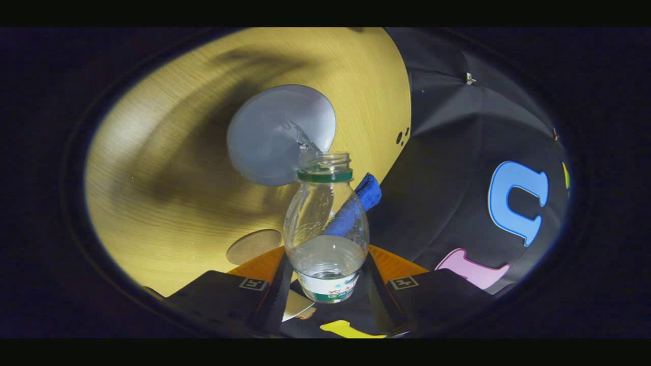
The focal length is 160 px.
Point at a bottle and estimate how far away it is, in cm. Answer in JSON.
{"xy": [326, 224], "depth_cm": 9.5}
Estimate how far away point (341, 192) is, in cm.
9.7
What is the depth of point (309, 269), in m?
0.100
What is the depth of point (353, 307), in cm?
33.9
